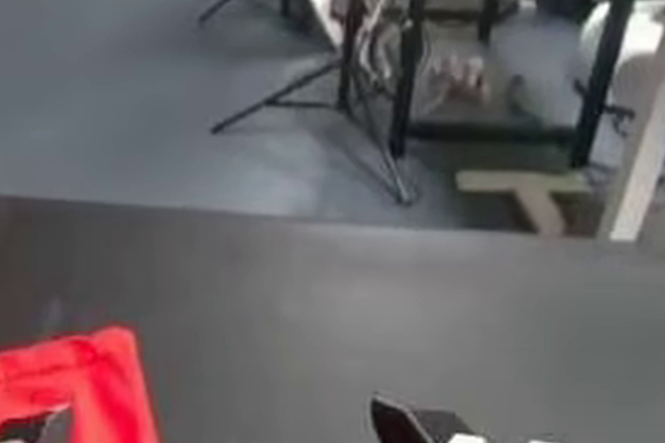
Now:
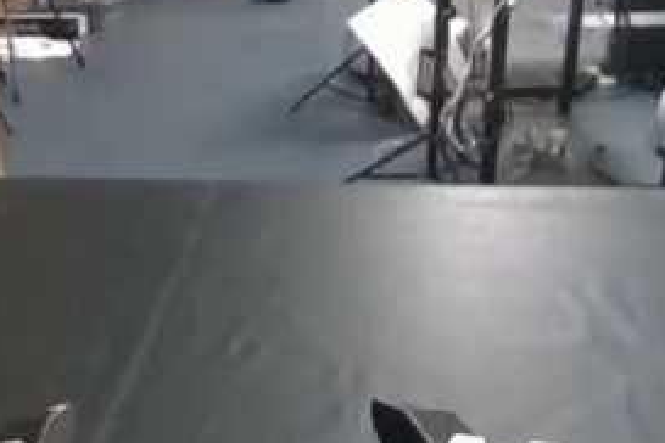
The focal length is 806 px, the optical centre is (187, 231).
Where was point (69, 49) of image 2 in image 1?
out of view
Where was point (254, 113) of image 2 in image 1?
[160, 22]
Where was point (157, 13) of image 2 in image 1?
out of view
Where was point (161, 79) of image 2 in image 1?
out of view
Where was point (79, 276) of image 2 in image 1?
out of view
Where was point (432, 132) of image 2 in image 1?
[346, 59]
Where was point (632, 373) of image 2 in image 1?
out of view
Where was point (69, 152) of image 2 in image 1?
out of view
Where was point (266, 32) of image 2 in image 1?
out of view
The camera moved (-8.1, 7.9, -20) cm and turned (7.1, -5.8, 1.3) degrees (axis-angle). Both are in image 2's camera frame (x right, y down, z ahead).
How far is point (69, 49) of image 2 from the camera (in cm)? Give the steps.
Match in image 1: out of view, so can't triangulate
Estimated depth ≈ 462.0 cm
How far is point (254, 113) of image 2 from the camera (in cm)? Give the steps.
Match in image 1: (160, 22)
Lens distortion: small
Corrected for the turn = (160, 22) rotated by (-7.1, 5.8, -1.3) degrees = (238, 125)
Disparity in x = 238 − 254 = -16 px
Pixels from centre = 238 − 187 = 51 px
Depth = (focal length × move right − pixels from centre × move ahead) / disparity = (806 × (-8.1) − 51 × (-20)) / (-16) = (-6528.6 − (-1020)) / (-16) = -5508.6 / (-16) = 344.3 cm
